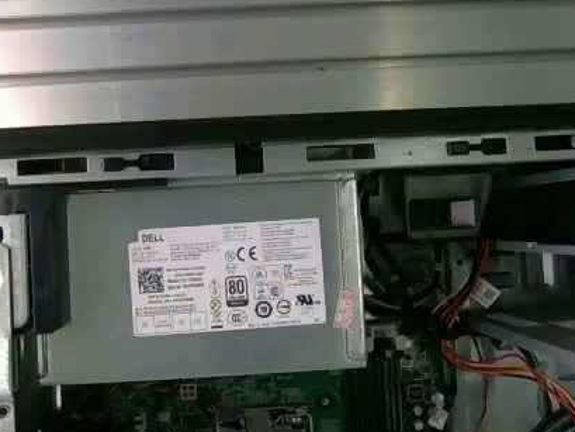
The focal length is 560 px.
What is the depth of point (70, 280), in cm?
22.1
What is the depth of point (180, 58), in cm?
38.6
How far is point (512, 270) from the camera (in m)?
0.371
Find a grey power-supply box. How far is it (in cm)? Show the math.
Location: (208, 280)
Opposite edges: (69, 289), (361, 270)
Apparent span = sqrt((361 - 69)^2 + (289 - 270)^2) = 293 px
True span ≈ 11.7 cm
Depth = focal length * true span / apparent span = 560 * 11.7 / 293 = 22.4 cm
